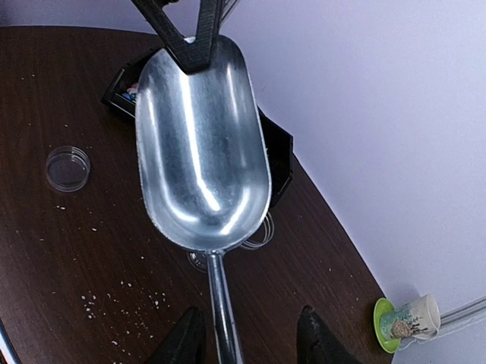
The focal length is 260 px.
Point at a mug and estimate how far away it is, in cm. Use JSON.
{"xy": [418, 318], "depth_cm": 42.9}
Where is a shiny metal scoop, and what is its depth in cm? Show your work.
Position in the image: (205, 171)
Edges: (148, 214), (270, 192)
Size in the image = √((270 − 148)² + (214 − 192)²) = 124 px
Physical size ≈ 5.5 cm
Distance = focal length × physical size ÷ size in the image = 260 × 5.5 ÷ 124 = 11.5 cm
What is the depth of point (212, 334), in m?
0.299
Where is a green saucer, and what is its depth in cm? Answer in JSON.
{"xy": [383, 306], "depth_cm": 54.8}
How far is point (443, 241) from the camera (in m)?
0.501
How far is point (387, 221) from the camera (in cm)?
59.1
